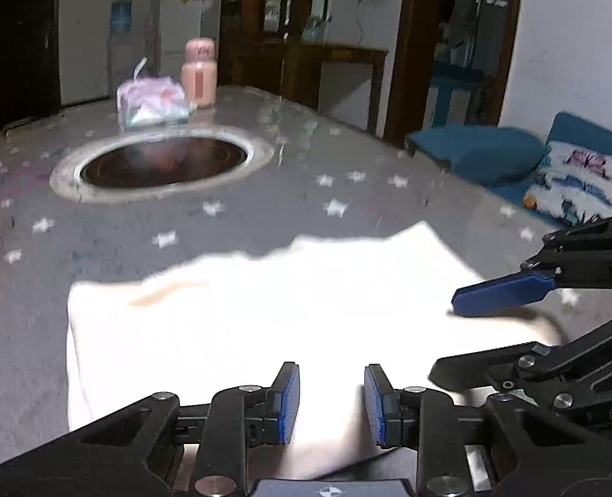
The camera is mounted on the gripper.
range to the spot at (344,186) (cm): 44.9
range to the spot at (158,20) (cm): 369.2
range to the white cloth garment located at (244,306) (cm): 22.8
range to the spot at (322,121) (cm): 74.3
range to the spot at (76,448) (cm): 6.1
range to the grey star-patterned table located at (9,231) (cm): 33.1
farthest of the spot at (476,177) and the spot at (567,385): spot at (476,177)
